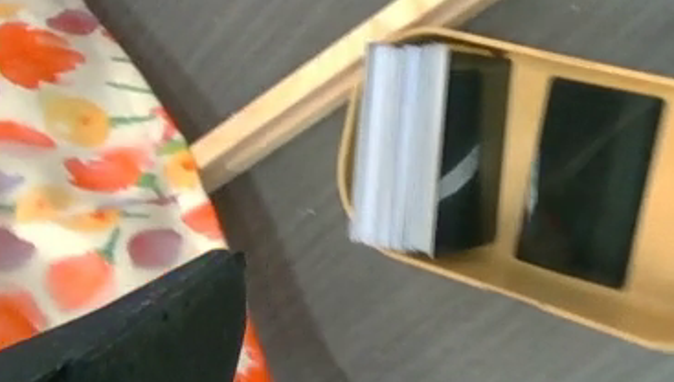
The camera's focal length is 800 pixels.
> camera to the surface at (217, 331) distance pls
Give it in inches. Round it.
5 in.
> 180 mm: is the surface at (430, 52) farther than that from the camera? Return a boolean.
True
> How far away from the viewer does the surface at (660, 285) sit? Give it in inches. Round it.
13 in.
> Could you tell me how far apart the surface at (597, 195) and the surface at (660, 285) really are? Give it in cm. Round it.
5 cm.
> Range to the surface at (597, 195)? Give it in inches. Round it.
13 in.
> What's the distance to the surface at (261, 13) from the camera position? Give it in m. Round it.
0.44 m.
